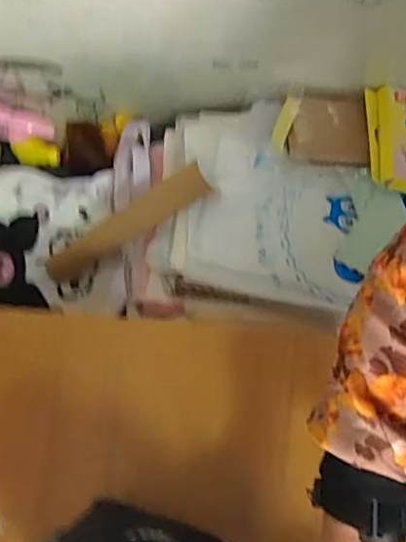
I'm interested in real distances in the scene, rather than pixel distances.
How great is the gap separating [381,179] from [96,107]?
44.7cm

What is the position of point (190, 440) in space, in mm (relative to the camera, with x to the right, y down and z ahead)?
(-12, 170, 560)

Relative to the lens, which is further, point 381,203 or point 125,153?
point 125,153

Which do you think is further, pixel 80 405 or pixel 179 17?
pixel 179 17

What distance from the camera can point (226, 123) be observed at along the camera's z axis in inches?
31.83

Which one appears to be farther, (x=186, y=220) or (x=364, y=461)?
(x=186, y=220)

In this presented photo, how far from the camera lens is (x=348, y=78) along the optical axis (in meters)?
0.767

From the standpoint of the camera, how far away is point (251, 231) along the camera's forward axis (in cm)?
74.2

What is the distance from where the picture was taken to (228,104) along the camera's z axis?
841mm

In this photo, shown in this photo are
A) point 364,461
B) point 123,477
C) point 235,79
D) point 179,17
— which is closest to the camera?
point 364,461

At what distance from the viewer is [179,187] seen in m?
0.764

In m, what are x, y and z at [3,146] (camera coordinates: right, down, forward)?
(-0.315, -0.195, 0.917)

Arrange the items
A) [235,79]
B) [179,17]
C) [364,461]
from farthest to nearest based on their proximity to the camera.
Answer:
1. [235,79]
2. [179,17]
3. [364,461]

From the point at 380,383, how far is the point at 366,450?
45mm

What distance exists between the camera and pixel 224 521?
21.14 inches

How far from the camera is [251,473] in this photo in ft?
1.791

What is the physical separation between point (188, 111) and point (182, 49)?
13.3 cm

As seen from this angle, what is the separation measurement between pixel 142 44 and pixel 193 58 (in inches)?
2.65

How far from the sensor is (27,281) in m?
0.845

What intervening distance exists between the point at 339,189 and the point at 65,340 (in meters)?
0.398

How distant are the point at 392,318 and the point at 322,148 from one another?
0.436m

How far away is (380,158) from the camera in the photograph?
709 mm

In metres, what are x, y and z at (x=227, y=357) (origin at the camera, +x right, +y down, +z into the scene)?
(0.025, 0.087, 0.566)
